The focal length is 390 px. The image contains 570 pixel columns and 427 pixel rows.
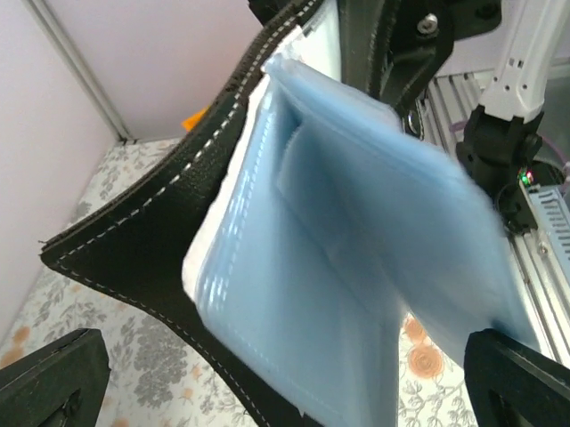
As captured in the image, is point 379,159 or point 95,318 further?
point 95,318

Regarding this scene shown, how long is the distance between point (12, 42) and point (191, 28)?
0.317 m

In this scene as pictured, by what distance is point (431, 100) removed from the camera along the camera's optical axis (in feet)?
2.522

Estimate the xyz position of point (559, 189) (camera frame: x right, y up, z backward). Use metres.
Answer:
(0.407, 0.035, -0.571)

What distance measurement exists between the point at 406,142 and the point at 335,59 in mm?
62

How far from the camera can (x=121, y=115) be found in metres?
0.923

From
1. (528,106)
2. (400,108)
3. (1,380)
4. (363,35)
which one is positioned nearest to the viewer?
(1,380)

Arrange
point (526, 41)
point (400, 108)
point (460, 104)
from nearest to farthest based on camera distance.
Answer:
point (400, 108)
point (526, 41)
point (460, 104)

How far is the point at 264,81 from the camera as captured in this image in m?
0.084

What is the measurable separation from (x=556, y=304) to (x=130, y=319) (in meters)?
0.584

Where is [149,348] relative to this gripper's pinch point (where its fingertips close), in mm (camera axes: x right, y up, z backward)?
(-197, -161, -457)

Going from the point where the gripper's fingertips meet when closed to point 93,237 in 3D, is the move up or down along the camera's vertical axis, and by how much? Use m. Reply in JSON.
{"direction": "up", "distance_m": 0.029}

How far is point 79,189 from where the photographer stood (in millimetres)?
815

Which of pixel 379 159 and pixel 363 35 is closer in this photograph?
pixel 379 159

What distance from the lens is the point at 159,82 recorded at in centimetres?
85.1

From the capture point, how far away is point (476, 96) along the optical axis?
0.748 m

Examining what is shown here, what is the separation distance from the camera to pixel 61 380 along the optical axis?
7.7cm

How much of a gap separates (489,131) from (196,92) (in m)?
0.615

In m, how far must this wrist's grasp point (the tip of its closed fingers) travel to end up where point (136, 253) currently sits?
0.044

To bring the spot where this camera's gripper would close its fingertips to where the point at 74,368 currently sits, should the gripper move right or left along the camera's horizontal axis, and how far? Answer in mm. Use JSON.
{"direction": "left", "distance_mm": 45}

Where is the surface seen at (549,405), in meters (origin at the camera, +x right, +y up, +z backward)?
(0.045, -0.033, -0.066)

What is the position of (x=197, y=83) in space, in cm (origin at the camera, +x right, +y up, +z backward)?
(-19.5, 28.9, -84.9)

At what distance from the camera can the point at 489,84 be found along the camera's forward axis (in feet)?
1.565

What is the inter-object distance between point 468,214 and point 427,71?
95 millimetres

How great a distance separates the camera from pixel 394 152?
0.068 m

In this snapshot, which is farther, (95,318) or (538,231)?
(95,318)

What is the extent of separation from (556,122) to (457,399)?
508mm
